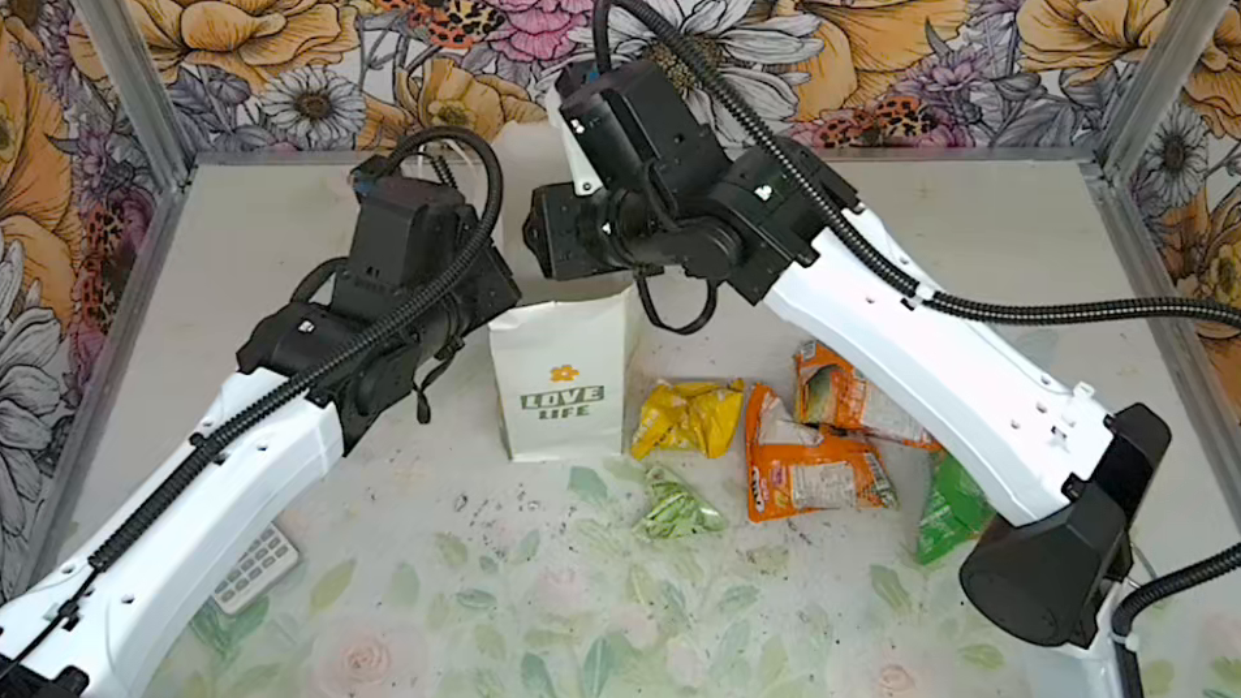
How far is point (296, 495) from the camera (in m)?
0.534
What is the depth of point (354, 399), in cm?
56.0
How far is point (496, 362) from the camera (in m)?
0.822
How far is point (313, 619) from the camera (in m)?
0.876
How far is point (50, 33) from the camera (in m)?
1.005
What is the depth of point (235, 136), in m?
1.259
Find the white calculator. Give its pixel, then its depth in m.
(272, 554), 0.896 m
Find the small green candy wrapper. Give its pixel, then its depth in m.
(673, 513), 0.896 m
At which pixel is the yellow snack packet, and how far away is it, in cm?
(705, 417), 90.7 cm
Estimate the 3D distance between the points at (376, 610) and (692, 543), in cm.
29.0
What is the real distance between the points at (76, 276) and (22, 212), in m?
0.118
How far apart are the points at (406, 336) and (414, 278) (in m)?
0.042
